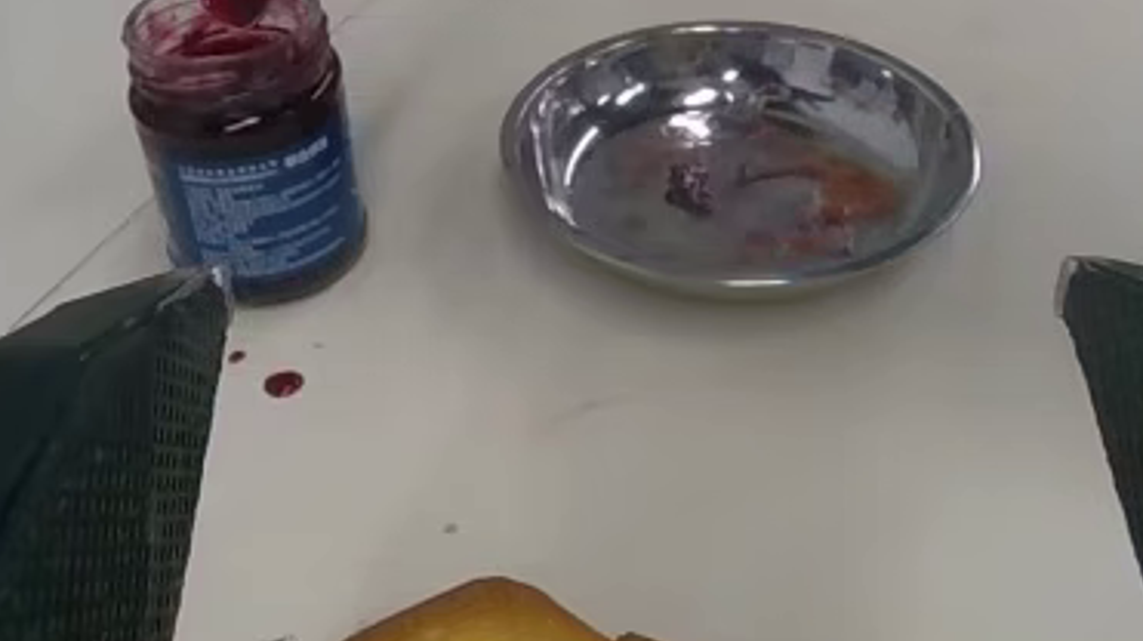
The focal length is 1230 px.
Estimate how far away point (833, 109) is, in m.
0.394
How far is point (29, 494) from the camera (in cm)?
6.4
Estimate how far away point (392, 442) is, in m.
0.301
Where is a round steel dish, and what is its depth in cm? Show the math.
Position in the image: (716, 158)
Edge pixels: (503, 158), (978, 158)
Apparent size = 978 - 503 = 475 px
Real size: about 13.7 cm
Depth = focal length * real size / apparent size = 1230 * 13.7 / 475 = 35.5 cm
